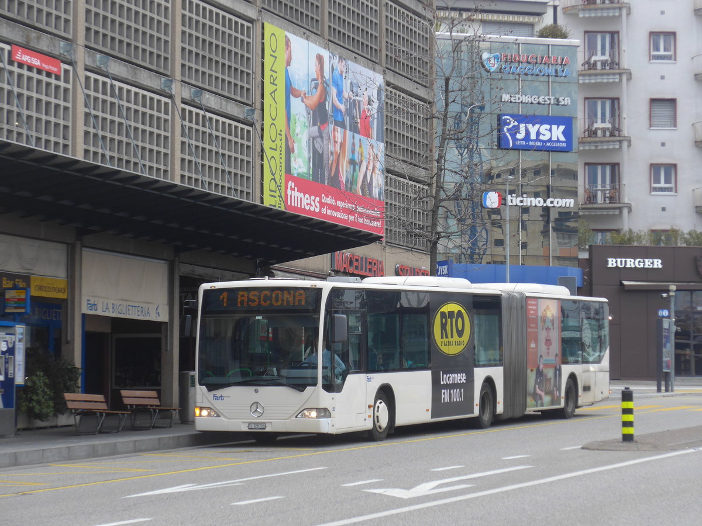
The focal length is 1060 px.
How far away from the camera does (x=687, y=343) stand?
56031 mm

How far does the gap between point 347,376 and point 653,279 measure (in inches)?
1617

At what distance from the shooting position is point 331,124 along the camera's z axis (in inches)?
1221

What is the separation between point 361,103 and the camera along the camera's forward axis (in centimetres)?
3284

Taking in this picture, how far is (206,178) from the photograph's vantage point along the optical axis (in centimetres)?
2611

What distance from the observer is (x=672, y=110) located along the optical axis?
62750 mm

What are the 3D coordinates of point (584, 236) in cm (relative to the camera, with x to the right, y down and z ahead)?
(1313, -150, 5953)

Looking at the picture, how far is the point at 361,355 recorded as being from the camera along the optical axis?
739 inches

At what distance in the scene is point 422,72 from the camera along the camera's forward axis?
37.4 metres

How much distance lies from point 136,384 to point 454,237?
1182 inches

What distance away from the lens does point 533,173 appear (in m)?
56.5

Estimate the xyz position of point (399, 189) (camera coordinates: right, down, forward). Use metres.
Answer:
(1.65, -2.50, 35.66)

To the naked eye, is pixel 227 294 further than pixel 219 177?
No

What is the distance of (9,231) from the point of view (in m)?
20.0

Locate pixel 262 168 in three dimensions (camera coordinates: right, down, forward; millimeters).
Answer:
(-2369, -2525, 28250)

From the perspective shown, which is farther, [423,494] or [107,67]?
[107,67]

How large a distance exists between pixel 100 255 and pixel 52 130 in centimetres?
281

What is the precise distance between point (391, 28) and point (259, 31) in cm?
832

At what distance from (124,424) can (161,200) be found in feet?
17.3

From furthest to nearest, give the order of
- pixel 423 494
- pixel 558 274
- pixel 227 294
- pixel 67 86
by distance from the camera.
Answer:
pixel 558 274
pixel 67 86
pixel 227 294
pixel 423 494

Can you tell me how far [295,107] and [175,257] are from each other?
6.77 metres

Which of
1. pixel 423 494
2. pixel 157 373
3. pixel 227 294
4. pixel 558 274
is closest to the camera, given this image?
pixel 423 494

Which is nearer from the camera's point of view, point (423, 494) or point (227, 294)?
point (423, 494)
